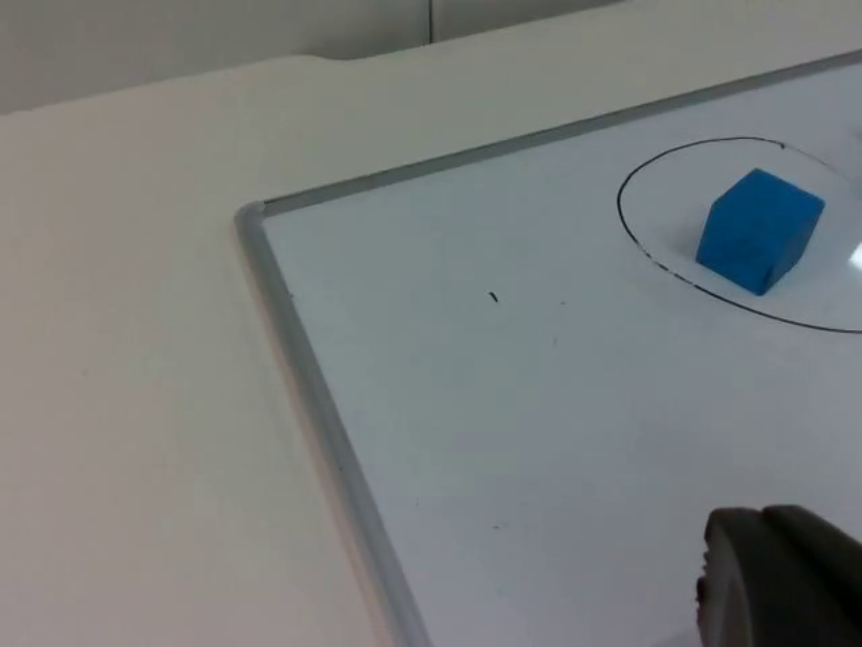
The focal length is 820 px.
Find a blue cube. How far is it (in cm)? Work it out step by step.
Position in the image: (760, 231)
Endpoints: (731, 281), (782, 180)
Span in pixels = √((782 - 731)² + (281 - 180)²) = 113 px
Real span ≈ 6.9 cm
Depth = focal length · real span / span in pixels = 820 · 6.9 / 113 = 50.1 cm
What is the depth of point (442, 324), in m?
0.513
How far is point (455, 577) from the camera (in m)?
0.401
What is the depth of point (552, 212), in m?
0.585
